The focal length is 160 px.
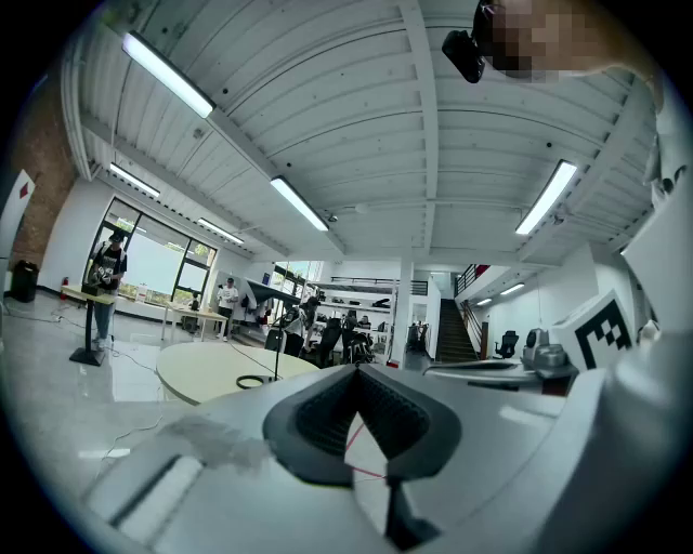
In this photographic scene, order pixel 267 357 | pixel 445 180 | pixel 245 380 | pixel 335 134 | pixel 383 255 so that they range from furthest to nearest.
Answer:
1. pixel 383 255
2. pixel 445 180
3. pixel 335 134
4. pixel 267 357
5. pixel 245 380

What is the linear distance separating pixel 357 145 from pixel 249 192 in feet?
5.647

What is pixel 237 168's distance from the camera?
1.553 metres

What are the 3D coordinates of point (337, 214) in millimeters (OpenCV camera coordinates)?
(-186, -1009, 2348)

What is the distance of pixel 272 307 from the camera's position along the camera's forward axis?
5.023 meters

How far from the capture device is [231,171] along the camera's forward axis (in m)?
1.595

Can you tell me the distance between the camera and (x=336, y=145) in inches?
49.85

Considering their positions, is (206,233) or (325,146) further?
(206,233)

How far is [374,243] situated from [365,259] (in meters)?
0.361

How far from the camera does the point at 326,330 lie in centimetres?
212.9

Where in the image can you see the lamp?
(277, 360)

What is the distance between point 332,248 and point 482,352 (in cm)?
444.3

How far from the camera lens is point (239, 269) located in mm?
4038

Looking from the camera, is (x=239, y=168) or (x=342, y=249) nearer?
(x=239, y=168)

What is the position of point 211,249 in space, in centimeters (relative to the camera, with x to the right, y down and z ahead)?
(-370.8, -86.7, 358.1)

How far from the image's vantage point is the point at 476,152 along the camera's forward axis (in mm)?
992

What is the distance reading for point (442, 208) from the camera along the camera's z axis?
1810 millimetres

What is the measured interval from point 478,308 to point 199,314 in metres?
7.041
